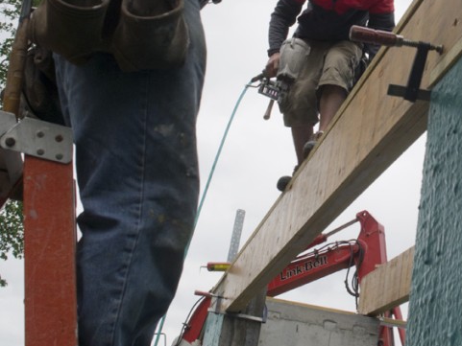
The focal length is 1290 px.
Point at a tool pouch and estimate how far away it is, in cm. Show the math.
Pixel: (115, 11)
Endpoints: (38, 7), (184, 19)
Size in pixels = √((184 − 38)² + (19 − 7)²) = 146 px
True size ≈ 26.2 cm
Depth = focal length × true size ÷ size in pixels = 1290 × 26.2 ÷ 146 = 231.5 cm
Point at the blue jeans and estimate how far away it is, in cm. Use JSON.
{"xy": [130, 225], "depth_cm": 225.3}
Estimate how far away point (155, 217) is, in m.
2.280
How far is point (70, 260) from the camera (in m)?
2.207
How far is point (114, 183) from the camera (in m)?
2.291
